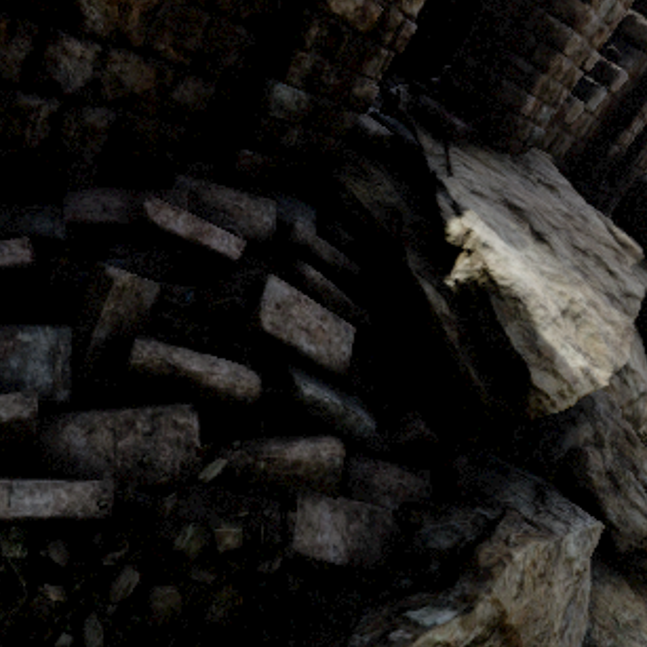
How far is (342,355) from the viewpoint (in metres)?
5.42

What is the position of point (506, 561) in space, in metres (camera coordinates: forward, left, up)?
(4.56, -1.26, -1.62)

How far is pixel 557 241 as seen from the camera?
7.71 metres

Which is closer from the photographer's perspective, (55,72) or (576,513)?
(55,72)

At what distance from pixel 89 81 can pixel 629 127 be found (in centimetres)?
1175

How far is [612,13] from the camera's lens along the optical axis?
355 inches

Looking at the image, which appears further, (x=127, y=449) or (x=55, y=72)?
(x=55, y=72)

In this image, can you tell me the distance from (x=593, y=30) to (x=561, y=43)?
2.42 feet

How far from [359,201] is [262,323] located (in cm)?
253

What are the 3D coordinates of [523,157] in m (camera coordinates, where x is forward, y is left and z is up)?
(10.21, -3.15, 2.62)

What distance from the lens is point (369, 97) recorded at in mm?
6630

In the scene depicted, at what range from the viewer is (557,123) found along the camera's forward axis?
11280mm

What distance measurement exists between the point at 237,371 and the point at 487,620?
2289 mm

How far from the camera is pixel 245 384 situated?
14.9ft

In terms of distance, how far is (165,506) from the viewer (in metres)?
3.71

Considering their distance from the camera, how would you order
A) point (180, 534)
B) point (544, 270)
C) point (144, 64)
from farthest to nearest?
point (544, 270) > point (144, 64) > point (180, 534)

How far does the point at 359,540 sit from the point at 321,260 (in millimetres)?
2532

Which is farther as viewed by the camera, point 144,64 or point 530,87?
point 530,87

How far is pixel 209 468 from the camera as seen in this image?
3870 mm

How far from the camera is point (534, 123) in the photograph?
32.1ft

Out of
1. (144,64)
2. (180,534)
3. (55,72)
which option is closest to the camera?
(180,534)

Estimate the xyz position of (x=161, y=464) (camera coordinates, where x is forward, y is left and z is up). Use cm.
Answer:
(419, 95, -84)

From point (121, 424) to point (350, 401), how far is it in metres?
1.77
